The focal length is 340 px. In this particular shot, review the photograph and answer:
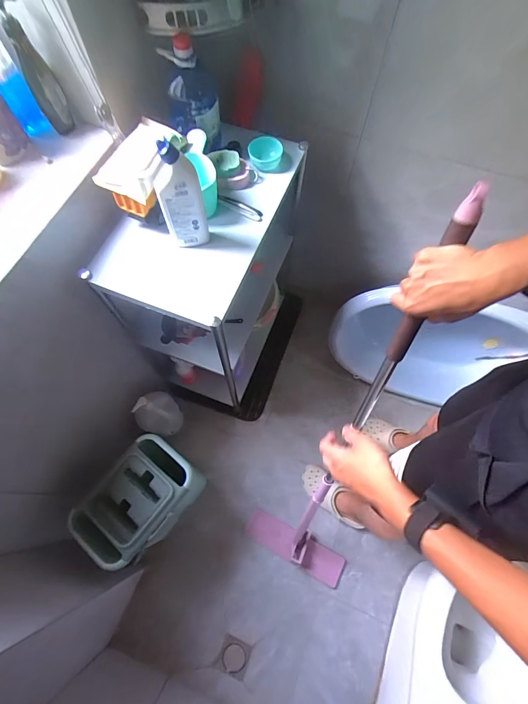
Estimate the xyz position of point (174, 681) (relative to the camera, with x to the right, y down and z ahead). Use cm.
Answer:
(-28.4, 103.9, 104.2)

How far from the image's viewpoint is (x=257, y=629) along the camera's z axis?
3.757 feet

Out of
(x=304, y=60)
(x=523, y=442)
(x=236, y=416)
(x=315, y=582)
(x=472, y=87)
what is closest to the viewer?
(x=523, y=442)

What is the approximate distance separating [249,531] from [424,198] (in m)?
1.296

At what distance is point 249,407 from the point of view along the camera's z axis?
1453mm

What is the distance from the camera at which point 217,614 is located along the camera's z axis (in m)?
1.158

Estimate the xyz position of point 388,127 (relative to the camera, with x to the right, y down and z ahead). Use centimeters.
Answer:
(32.4, -58.3, 90.7)

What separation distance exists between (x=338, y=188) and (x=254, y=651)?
5.062 ft

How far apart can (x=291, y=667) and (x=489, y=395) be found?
1.165 m

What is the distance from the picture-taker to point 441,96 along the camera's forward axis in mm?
822

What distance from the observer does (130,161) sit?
0.694 metres

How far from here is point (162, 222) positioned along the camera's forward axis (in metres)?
0.803

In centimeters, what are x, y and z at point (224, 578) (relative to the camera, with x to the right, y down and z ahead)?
(-14.1, 81.0, 119.1)

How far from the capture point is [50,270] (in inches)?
29.79

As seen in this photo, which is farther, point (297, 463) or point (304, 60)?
point (297, 463)

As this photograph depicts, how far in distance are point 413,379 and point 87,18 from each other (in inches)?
58.70

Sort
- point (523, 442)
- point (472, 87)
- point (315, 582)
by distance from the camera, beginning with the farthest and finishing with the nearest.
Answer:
point (315, 582), point (472, 87), point (523, 442)

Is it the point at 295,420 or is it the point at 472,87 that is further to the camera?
the point at 295,420

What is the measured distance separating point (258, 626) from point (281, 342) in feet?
3.489

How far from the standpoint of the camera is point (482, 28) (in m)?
0.697

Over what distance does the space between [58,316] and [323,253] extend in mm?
940

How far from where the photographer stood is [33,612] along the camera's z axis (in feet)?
2.235

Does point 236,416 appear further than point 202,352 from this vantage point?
Yes
